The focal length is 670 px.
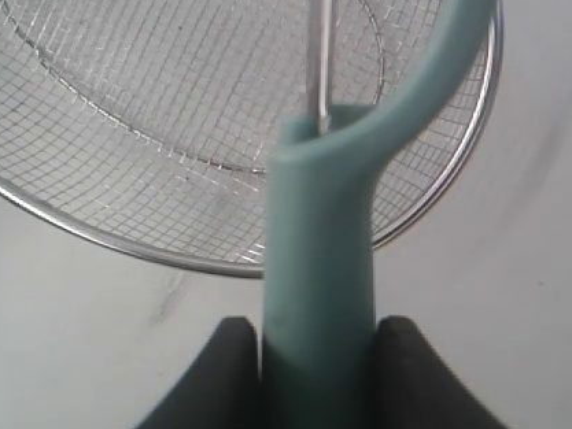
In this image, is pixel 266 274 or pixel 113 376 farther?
pixel 113 376

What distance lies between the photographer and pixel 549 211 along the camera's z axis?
313mm

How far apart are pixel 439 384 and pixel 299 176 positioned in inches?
1.47

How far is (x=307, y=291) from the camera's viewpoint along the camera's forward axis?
0.346 ft

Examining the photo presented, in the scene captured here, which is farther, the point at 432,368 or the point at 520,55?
the point at 520,55

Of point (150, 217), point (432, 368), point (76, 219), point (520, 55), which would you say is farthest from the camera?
point (150, 217)

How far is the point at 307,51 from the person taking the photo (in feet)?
1.075

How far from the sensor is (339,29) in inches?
12.77

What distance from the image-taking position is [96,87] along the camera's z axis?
0.348 metres

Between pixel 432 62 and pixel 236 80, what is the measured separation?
0.241 metres

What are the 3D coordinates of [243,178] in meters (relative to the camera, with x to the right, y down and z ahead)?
(-0.021, -0.018, 0.337)

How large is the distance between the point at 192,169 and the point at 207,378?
9.79 inches

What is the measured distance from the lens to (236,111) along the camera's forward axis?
0.335 m

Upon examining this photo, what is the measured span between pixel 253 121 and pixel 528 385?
0.600 ft

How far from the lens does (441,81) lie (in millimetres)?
103

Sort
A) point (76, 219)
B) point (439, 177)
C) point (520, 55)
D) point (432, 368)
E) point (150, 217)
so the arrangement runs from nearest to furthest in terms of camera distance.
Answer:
point (432, 368)
point (439, 177)
point (76, 219)
point (520, 55)
point (150, 217)

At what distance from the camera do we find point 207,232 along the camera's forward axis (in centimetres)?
34.2

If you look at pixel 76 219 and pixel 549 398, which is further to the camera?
pixel 549 398

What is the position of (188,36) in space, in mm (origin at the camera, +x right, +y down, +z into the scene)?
(-48, -89, 339)

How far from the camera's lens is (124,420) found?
35.4 centimetres

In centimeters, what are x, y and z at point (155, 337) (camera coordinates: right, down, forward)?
(-6.6, 6.3, 34.9)

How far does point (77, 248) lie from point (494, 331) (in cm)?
21.3

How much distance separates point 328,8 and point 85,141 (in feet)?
0.459
